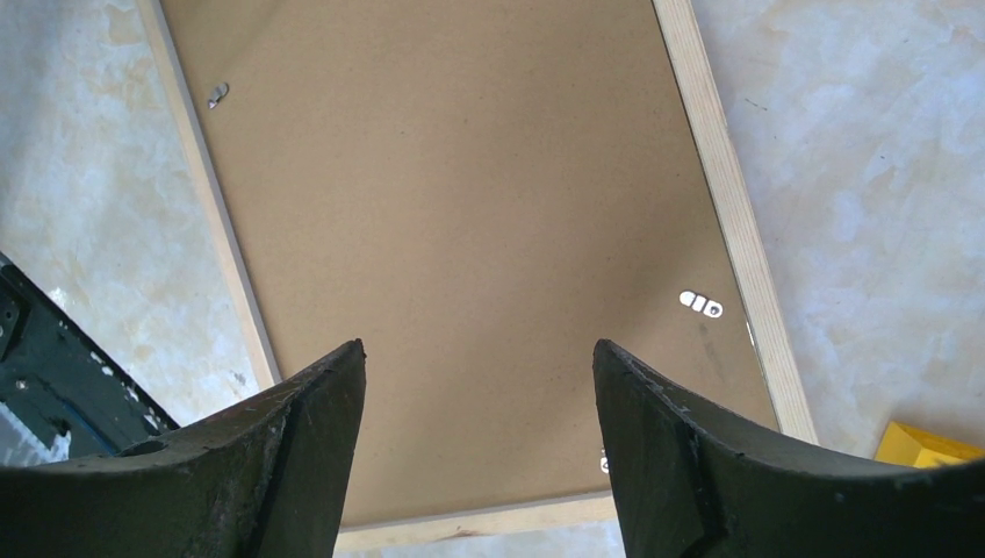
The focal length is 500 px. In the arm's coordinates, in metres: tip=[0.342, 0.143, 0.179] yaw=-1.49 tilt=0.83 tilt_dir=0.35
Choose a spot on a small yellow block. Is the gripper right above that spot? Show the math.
Small yellow block: pixel (914, 448)
Spot straight below the gripper: (558, 296)
Offset right in the image ≈ 0.175 m
Offset up in the image ≈ -0.064 m
Image right, in the arm's axes = (cos(yaw), sin(yaw)) = (cos(-1.49), sin(-1.49)) = (0.081, -0.997)
Image up, in the arm's axes = (-sin(yaw), cos(yaw)) = (0.997, 0.081)
Move = offset right · image right + offset up · image up = 0.175 · (0.081, -0.997) + (-0.064) · (0.997, 0.081) = (-0.050, -0.180) m
Target = tip + move = (0.342, 0.143) + (-0.050, -0.180) = (0.292, -0.037) m
Length of the move = √((-0.050)² + (-0.180)²) = 0.187 m
Lined up (within 0.02 m)? 0.187 ≥ 0.02, so no
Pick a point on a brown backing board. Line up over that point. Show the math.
Brown backing board: pixel (450, 138)
Spot straight below the gripper: (558, 296)
Offset right in the image ≈ -0.067 m
Offset up in the image ≈ 0.095 m
Image right, in the arm's axes = (cos(yaw), sin(yaw)) = (cos(-1.49), sin(-1.49)) = (0.081, -0.997)
Image up, in the arm's axes = (-sin(yaw), cos(yaw)) = (0.997, 0.081)
Move = offset right · image right + offset up · image up = -0.067 · (0.081, -0.997) + 0.095 · (0.997, 0.081) = (0.089, 0.074) m
Target = tip + move = (0.342, 0.143) + (0.089, 0.074) = (0.431, 0.217) m
Length of the move = √(0.089² + 0.074²) = 0.116 m
Lined up before the move (within 0.02 m)? 0.116 ≥ 0.02, so no
